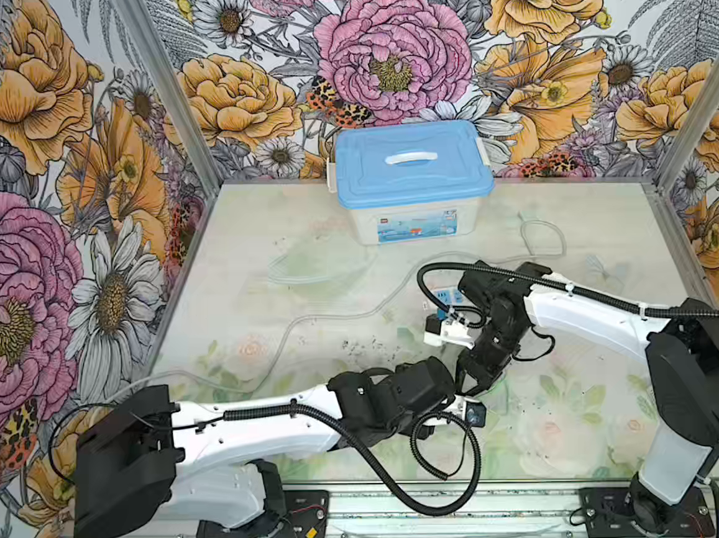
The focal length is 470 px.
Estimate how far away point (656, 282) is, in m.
1.040
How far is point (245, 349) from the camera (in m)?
0.940
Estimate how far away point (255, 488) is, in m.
0.629
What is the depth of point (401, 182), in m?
0.996
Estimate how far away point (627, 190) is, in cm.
122.9
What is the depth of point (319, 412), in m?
0.522
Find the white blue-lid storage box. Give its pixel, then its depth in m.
(398, 182), 0.999 m
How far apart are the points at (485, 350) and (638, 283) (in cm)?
48.8
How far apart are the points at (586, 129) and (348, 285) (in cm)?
68.9
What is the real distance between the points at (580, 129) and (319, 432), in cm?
94.1
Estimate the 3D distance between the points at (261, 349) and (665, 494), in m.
0.724
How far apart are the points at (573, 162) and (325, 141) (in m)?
0.648
